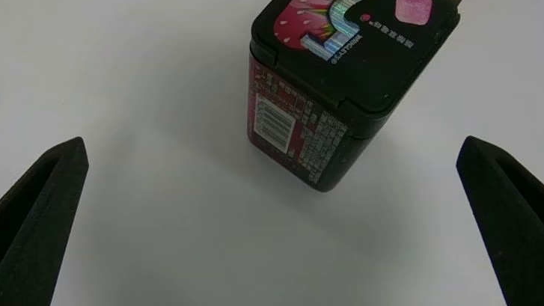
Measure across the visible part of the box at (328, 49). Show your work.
Real size ≈ 4.2 cm
Edge pixels: (267, 4), (399, 102)
Size in the image = √((399 - 267)² + (102 - 4)²) = 164 px
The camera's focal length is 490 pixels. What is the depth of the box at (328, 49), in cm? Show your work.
Depth = focal length × real size / size in the image = 490 × 4.2 / 164 = 12.5 cm
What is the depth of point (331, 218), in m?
0.191
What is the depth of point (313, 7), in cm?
12.5
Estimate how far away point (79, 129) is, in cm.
20.3
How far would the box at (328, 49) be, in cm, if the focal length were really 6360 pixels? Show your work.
Depth = focal length × real size / size in the image = 6360 × 4.2 / 164 = 162.9 cm
